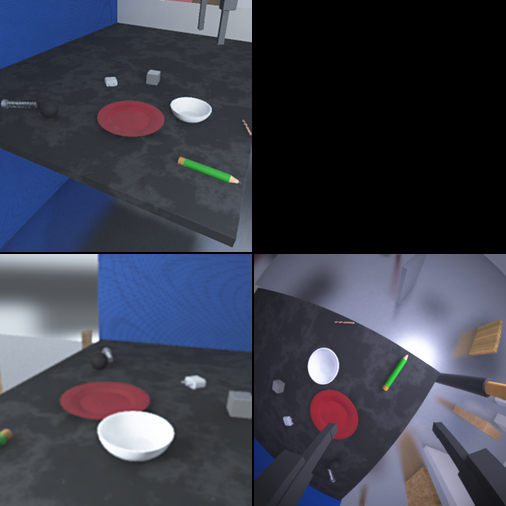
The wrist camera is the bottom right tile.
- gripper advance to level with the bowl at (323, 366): 31 cm
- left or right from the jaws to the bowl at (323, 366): left
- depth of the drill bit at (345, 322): 38 cm
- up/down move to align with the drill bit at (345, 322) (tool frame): up: 21 cm
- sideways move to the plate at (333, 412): left: 19 cm
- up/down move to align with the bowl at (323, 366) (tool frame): up: 5 cm
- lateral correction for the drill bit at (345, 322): left: 14 cm
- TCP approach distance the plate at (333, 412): 29 cm
